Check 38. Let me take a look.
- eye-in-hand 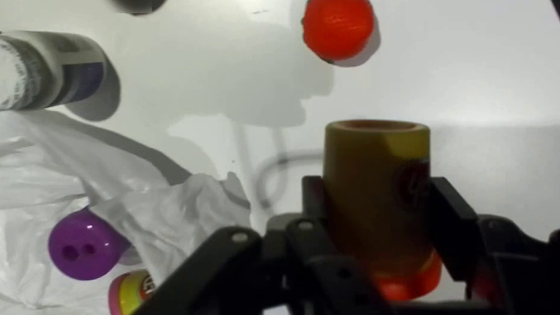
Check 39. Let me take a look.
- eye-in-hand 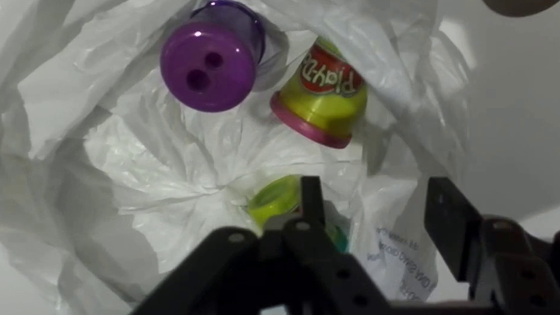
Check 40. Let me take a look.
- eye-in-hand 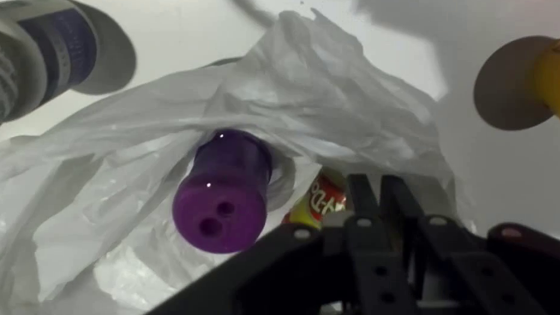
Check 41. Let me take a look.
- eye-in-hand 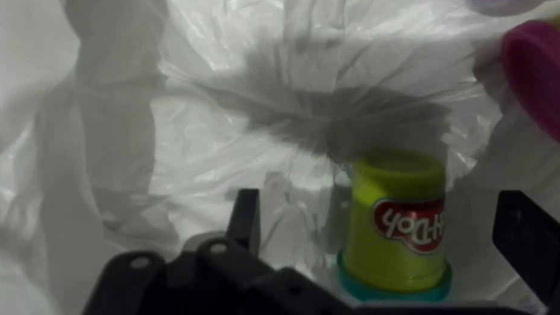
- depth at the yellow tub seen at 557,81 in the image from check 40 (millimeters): 202
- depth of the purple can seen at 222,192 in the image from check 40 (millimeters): 203
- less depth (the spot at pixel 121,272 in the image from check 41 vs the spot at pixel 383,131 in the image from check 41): spot at pixel 121,272 in the image from check 41
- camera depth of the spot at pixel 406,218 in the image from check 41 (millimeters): 170
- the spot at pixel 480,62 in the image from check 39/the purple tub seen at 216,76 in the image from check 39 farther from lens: spot at pixel 480,62 in the image from check 39
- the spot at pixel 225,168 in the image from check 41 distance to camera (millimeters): 208
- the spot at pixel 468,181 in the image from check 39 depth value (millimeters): 297
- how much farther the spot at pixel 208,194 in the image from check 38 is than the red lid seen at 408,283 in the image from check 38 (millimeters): 157
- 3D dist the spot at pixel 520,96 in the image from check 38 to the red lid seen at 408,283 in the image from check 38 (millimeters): 205
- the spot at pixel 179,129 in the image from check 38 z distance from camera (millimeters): 325
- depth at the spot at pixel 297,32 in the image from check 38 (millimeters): 299
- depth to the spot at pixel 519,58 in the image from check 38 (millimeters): 287
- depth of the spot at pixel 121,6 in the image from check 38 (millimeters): 307
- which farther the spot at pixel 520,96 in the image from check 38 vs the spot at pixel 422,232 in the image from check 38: spot at pixel 520,96 in the image from check 38
